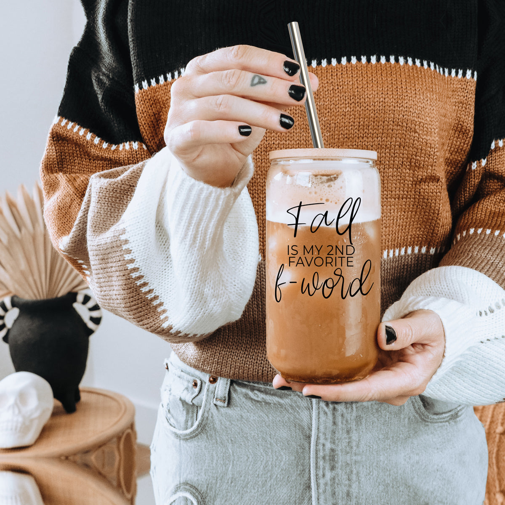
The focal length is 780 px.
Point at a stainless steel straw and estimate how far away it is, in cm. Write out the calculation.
Position in the image: (306, 83)
Opposite edges: (292, 21), (318, 146)
Size in the image = sqrt((318 - 292)**2 + (146 - 21)**2) = 128 px
Real size ~ 8.0 cm
Distance = focal length * real size / size in the image = 780 * 8.0 / 128 = 48.8 cm
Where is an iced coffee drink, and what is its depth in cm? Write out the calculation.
Position in the image: (322, 264)
Opposite edges: (322, 149), (322, 381)
Size in the image = 381 - 149 = 232 px
Real size ~ 14.1 cm
Distance = focal length * real size / size in the image = 780 * 14.1 / 232 = 47.4 cm
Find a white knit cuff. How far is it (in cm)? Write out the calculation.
Position in the image: (200, 203)
Opposite edges: (166, 221), (253, 169)
Size in the image = sqrt((253 - 166)**2 + (221 - 169)**2) = 101 px
Real size ~ 6.6 cm
Distance = focal length * real size / size in the image = 780 * 6.6 / 101 = 51.0 cm
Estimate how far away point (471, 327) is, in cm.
54.3
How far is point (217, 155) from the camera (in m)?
0.485
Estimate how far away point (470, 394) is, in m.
0.580
